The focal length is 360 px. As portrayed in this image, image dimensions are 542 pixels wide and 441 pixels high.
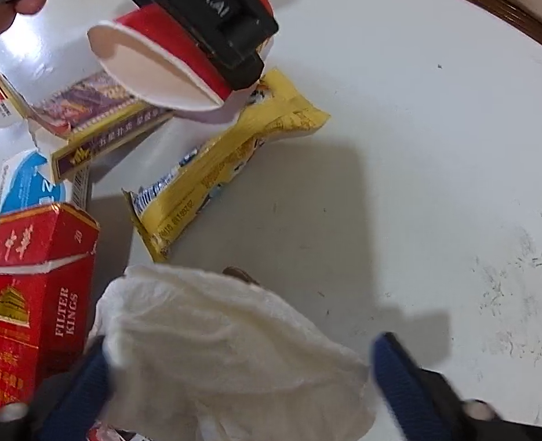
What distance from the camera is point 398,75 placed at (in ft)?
0.684

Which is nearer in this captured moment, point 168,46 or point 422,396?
point 422,396

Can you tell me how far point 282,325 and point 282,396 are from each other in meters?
0.021

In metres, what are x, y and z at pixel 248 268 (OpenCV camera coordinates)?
(-0.010, 0.022, 0.163)

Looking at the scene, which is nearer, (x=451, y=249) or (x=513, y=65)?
(x=451, y=249)

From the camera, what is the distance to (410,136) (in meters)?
0.189

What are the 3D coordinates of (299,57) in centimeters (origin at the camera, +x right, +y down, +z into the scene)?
(2.0, -10.7, 21.6)

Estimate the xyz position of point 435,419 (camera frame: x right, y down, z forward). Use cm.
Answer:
(4.0, 4.6, 6.8)

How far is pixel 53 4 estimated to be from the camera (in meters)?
0.278

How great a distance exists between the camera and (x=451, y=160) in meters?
0.183

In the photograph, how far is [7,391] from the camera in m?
0.094

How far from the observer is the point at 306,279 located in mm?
160

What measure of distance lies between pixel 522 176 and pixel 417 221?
87 millimetres

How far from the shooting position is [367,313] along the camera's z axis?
15.3 centimetres

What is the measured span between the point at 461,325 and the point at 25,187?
0.235 m

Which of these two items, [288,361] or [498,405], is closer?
[288,361]

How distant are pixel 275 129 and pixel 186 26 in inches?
3.09

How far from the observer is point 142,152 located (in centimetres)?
19.1

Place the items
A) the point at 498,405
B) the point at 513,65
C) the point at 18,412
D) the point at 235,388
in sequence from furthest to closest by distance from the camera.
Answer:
the point at 513,65
the point at 498,405
the point at 235,388
the point at 18,412

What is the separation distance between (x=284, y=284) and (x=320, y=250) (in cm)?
2.3

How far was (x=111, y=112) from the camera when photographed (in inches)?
6.28

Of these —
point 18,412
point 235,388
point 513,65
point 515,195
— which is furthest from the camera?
point 513,65

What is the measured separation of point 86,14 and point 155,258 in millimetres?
263
